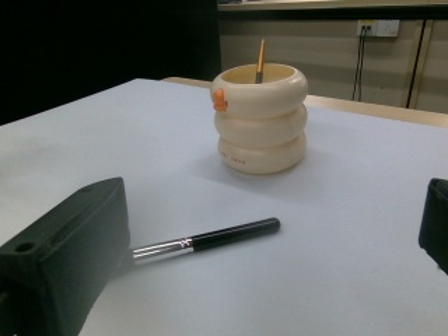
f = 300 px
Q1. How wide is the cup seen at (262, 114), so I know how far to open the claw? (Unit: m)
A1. 0.096

